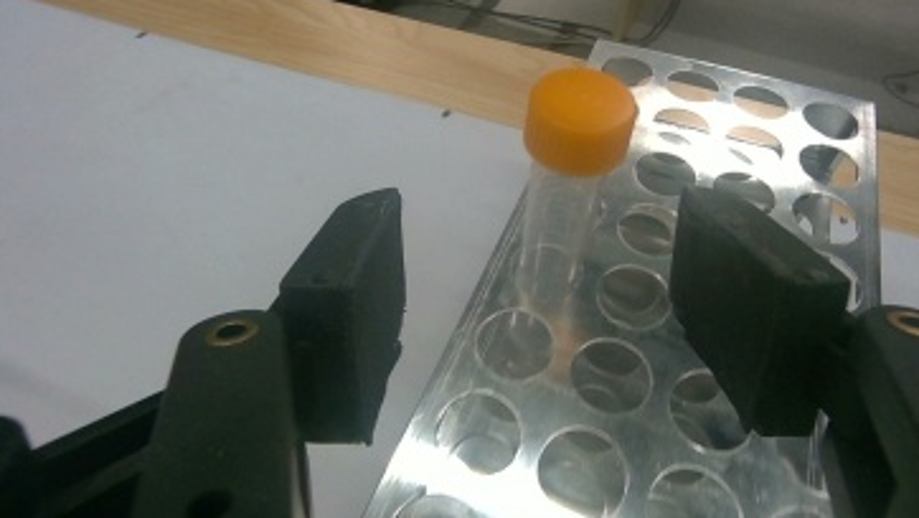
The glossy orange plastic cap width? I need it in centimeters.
around 1.9cm
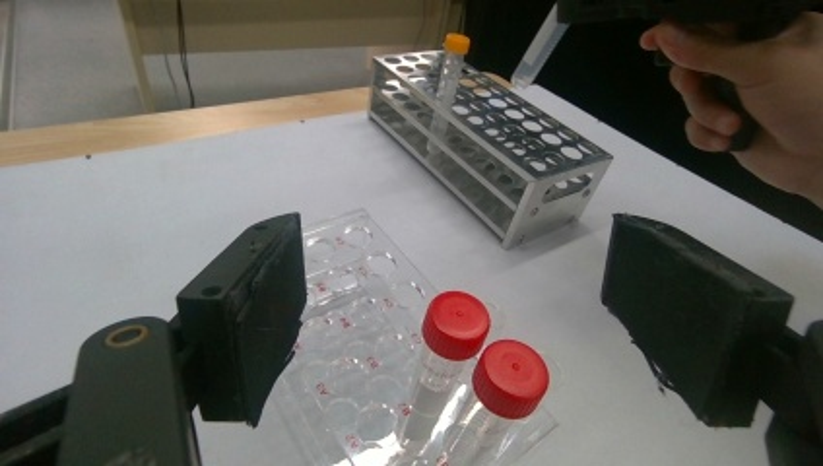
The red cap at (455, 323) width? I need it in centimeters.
around 1.9cm
